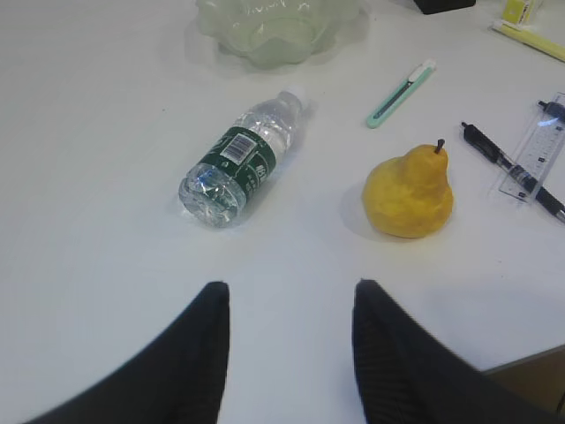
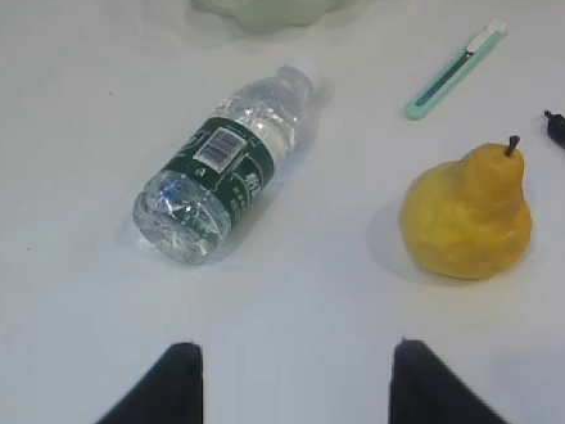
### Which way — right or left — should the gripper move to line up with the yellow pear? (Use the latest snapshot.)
Right.

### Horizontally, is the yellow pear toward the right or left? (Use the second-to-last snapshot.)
Right.

